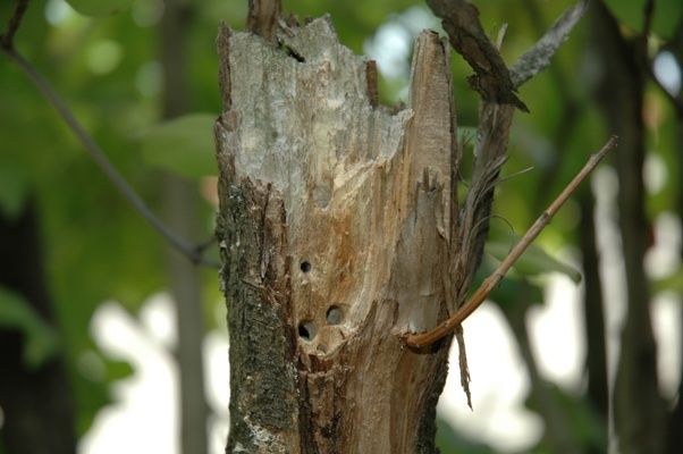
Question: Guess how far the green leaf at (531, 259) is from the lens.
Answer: 0.779 metres

